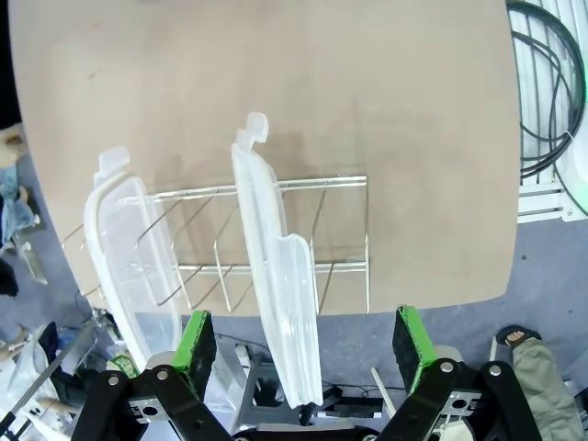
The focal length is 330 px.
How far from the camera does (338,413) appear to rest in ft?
5.33

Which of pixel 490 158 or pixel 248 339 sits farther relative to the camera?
pixel 248 339

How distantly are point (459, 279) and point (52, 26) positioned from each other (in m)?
0.57

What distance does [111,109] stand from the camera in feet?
1.03

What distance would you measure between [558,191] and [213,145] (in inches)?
18.67

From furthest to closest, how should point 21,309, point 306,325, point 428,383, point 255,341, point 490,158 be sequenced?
point 21,309
point 255,341
point 490,158
point 306,325
point 428,383

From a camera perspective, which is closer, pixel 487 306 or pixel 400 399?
pixel 487 306

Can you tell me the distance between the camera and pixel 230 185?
325 millimetres

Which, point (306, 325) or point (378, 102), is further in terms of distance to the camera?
point (378, 102)

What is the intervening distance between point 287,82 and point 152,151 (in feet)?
0.53

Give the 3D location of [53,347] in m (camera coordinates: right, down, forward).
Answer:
(-1.711, 0.887, 1.810)

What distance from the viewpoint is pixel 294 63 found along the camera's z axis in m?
0.27

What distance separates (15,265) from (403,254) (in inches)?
107.10

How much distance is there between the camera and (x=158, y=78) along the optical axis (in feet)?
0.95

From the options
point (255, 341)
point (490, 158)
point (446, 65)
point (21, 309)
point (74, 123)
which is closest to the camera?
point (446, 65)

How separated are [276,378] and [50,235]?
1.56 m

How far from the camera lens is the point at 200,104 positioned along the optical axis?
0.968 ft

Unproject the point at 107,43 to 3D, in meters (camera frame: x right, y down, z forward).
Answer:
(-0.200, -0.194, 0.282)

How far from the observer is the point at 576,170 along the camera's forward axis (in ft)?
1.14

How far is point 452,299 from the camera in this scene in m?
0.33

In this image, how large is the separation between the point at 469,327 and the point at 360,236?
4.437ft

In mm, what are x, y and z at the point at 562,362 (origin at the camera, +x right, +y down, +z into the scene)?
(1534, 795, 1321)

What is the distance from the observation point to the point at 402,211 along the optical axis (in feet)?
0.99
